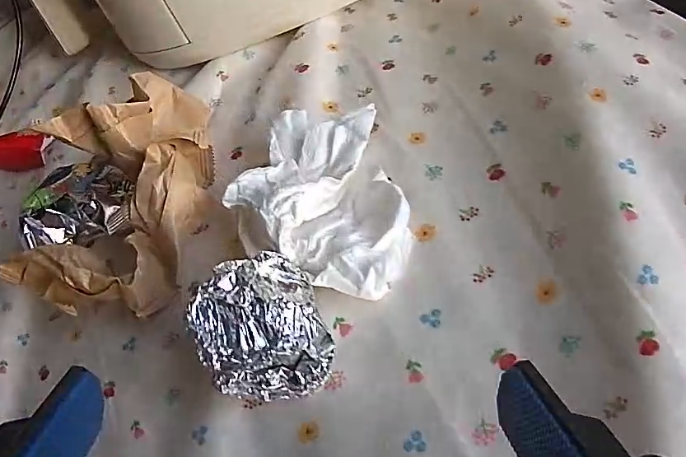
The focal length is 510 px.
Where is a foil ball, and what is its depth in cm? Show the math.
Position in the image: (261, 338)
Edges: (198, 353), (317, 309)
Size in the image = √((317 − 198)² + (353 − 309)²) = 127 px
Real size ≈ 3.9 cm
Depth = focal length × real size ÷ size in the image = 510 × 3.9 ÷ 127 = 15.7 cm
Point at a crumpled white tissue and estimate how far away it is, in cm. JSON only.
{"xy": [327, 210], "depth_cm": 18.3}
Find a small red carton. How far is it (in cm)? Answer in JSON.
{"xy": [14, 151], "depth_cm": 30.0}
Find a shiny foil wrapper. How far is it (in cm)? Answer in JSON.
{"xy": [72, 210], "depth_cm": 21.1}
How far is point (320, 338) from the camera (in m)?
0.15
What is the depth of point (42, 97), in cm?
36.9
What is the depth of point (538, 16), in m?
0.20
